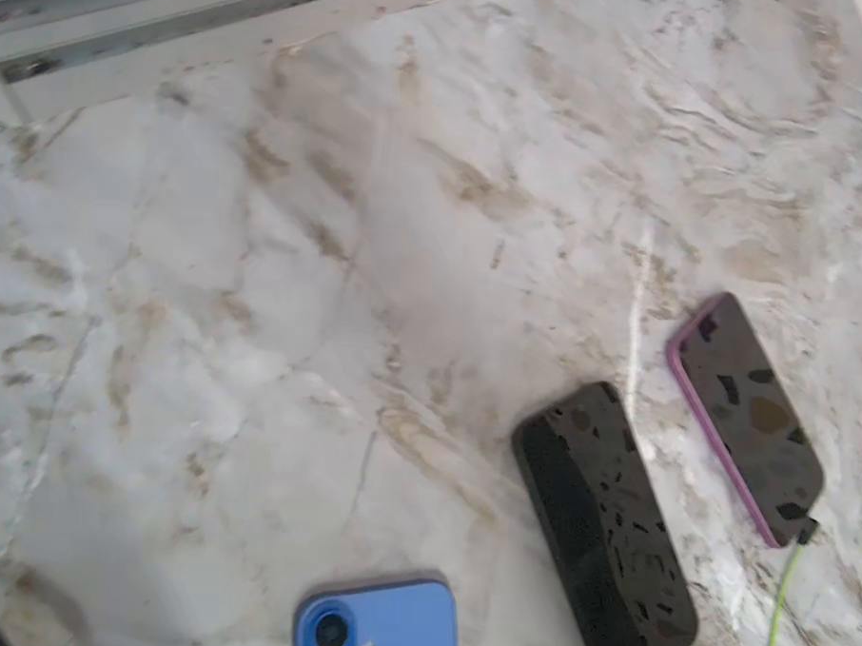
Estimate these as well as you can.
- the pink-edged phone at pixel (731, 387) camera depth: 390 millimetres
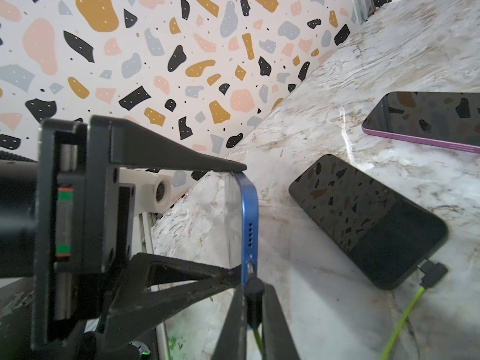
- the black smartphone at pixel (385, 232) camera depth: 188 millimetres
